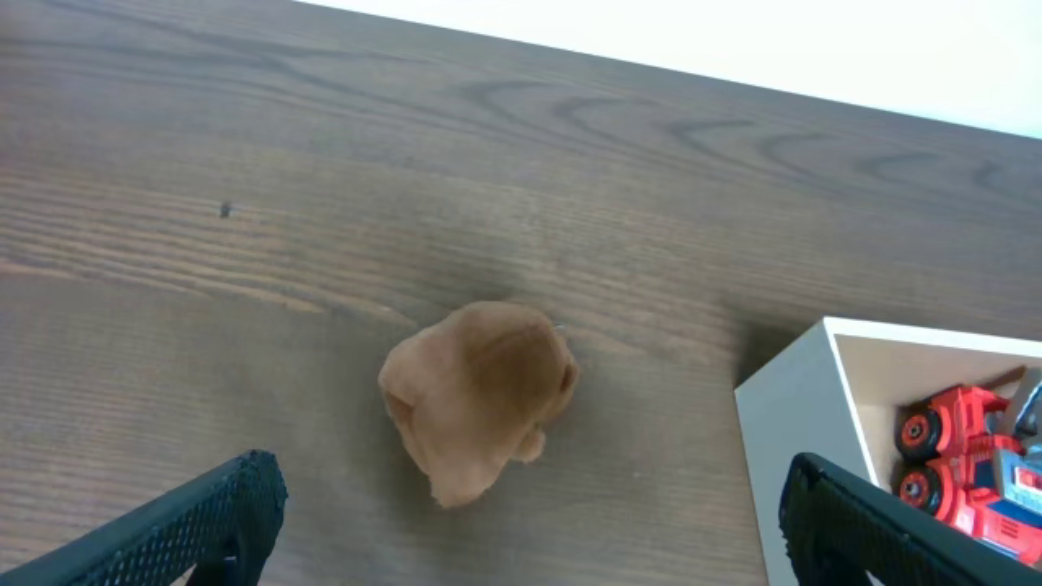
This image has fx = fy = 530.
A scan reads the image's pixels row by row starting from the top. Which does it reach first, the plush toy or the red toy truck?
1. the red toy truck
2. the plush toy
2
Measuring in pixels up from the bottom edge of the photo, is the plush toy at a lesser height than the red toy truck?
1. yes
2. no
2
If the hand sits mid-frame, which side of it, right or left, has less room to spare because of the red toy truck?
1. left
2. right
2
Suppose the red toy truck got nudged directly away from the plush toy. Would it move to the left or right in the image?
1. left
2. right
2
